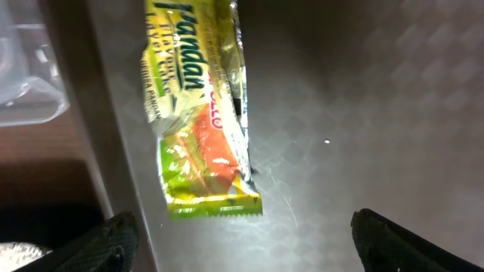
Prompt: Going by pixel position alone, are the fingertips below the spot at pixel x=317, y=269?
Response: no

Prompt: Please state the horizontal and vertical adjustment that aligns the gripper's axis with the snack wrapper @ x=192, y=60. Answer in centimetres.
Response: left by 2.4, then up by 5.3

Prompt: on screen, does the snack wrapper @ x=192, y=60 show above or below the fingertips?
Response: above

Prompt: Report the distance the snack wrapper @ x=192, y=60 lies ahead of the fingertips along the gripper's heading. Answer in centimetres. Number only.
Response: 5.3

